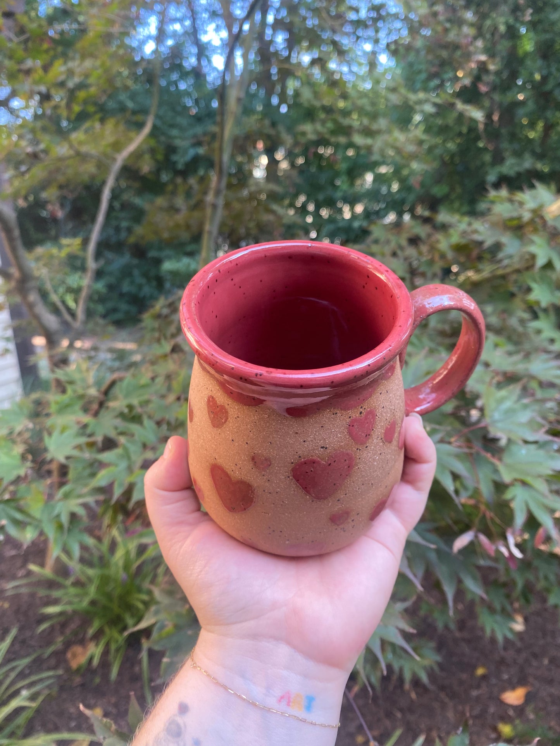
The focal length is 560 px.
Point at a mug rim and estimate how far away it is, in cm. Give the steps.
Location: (305, 374)
Edge pixels: (181, 325), (412, 325)
Size in pixels = 412 − 181 = 231 px
Actual size ≈ 8.0 cm
Depth = focal length × actual size / size in pixels = 560 × 8.0 / 231 = 19.4 cm
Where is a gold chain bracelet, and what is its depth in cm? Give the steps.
Location: (257, 703)
Edge pixels: (190, 666), (338, 727)
Size in pixels = √((338 − 190)² + (727 − 666)²) = 160 px
Actual size ≈ 7.1 cm
Depth = focal length × actual size / size in pixels = 560 × 7.1 / 160 = 24.9 cm
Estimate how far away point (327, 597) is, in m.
0.25
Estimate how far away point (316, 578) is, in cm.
25.3
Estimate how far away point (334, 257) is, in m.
0.24
